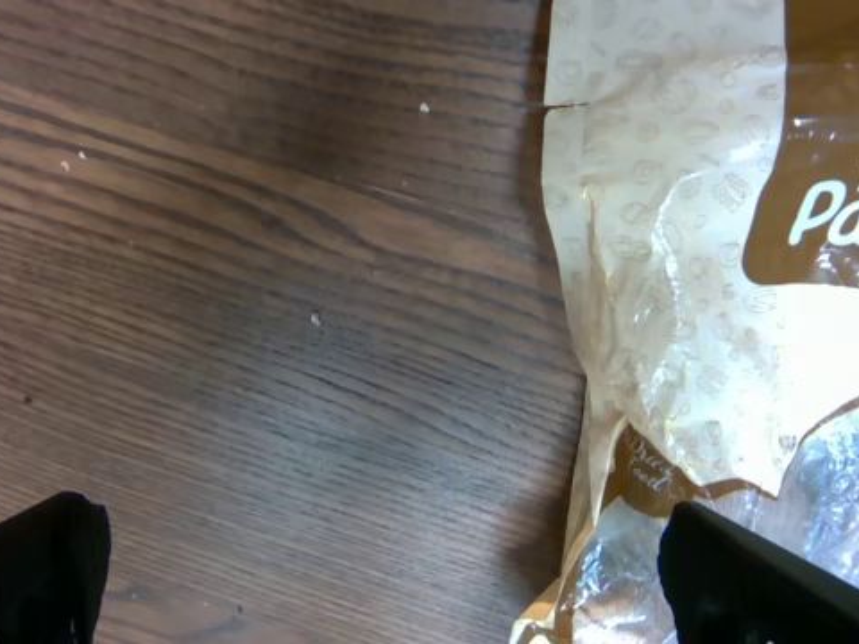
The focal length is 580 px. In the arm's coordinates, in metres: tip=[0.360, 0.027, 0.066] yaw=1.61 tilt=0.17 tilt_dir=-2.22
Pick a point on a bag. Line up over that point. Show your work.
Bag: at (747, 161)
Spot straight below the gripper: (410, 356)
Gap right in the picture ≈ 0.067 m
Gap up in the picture ≈ 0.056 m
Picture right, in the arm's axes = (cos(yaw), sin(yaw)) = (cos(1.61), sin(1.61)) = (-0.039, 0.999)
Picture up, in the arm's axes = (-sin(yaw), cos(yaw)) = (-0.999, -0.039)
Move = gap right × picture right + gap up × picture up = 0.067 × (-0.039, 0.999) + 0.056 × (-0.999, -0.039) = (-0.059, 0.065) m
New position = tip + move = (0.360, 0.027) + (-0.059, 0.065) = (0.301, 0.092) m
Length of the move = √((-0.059)² + 0.065²) = 0.088 m
Lined up before the move (within 0.02 m)? 0.088 ≥ 0.02, so no
